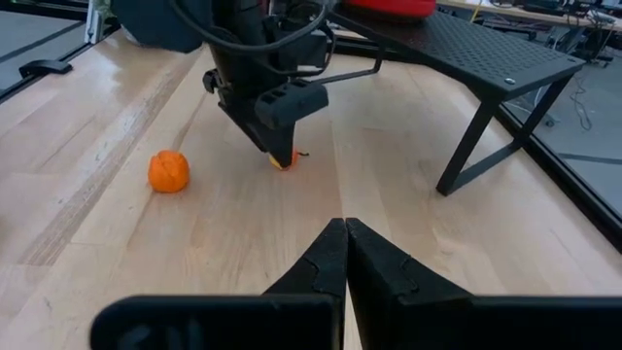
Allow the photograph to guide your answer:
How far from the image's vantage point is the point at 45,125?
36.7 centimetres

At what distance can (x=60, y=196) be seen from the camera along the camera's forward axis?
29.0 cm

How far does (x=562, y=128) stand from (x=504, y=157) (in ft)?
9.22

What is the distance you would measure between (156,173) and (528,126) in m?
0.49

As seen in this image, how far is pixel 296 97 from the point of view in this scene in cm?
24.4

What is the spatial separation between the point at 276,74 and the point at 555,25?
9.143ft

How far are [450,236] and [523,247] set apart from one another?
0.08 meters

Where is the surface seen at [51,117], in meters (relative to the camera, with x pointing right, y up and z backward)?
(-0.320, 0.074, -0.381)

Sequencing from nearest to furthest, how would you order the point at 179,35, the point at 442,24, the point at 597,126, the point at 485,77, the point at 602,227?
the point at 179,35 → the point at 485,77 → the point at 602,227 → the point at 442,24 → the point at 597,126

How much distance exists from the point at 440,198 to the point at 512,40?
24.7 centimetres

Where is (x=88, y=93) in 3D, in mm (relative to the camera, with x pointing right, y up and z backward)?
(-311, 116, -433)

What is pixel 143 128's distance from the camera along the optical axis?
388 mm

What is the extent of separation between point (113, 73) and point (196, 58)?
0.467 ft

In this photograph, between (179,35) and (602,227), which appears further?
(602,227)

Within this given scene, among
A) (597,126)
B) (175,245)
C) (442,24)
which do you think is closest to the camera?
(175,245)

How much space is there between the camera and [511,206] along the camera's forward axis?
369mm

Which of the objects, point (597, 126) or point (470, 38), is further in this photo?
point (597, 126)

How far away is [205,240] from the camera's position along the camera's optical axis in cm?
27.6

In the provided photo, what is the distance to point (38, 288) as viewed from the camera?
225 mm

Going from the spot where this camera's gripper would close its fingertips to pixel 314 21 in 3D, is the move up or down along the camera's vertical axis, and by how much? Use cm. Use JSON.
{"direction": "up", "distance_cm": 15.2}

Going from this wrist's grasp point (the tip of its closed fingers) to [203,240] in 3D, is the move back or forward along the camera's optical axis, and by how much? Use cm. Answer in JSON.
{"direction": "forward", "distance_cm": 16.6}

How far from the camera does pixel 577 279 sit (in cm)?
29.8

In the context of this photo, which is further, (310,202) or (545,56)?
(545,56)

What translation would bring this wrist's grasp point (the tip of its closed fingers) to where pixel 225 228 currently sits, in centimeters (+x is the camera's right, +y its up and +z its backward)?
(-8.9, -2.9, -17.9)

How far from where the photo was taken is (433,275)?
65 millimetres

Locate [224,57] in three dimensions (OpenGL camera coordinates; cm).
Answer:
(-7.5, 10.3, -26.9)

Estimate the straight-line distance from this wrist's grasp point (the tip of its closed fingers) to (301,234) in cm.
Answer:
19.0
